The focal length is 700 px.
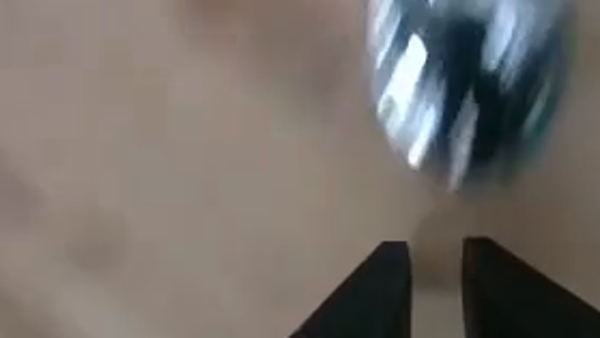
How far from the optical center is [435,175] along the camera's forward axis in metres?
0.10

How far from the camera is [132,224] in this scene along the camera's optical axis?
116 millimetres

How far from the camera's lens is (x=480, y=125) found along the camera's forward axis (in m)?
0.10

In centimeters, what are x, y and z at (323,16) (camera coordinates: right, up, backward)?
(0.4, 2.4, -10.8)

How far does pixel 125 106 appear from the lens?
11.6 centimetres

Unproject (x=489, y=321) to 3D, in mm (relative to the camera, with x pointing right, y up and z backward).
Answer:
(24, -19, -86)

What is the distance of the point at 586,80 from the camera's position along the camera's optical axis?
0.10 metres

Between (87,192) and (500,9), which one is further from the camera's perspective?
(87,192)

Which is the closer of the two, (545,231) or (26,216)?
(545,231)

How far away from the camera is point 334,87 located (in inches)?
4.23

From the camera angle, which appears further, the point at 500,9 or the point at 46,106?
the point at 46,106

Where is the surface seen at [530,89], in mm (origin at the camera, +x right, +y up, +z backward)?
(33, 11, -97)

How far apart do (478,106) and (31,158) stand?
2.89 inches

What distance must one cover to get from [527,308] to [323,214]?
0.127 ft

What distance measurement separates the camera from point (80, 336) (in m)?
0.12

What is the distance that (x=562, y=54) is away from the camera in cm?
9.8

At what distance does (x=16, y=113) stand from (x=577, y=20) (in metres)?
0.09

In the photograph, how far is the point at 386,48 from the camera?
103 mm

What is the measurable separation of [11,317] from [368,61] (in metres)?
0.07
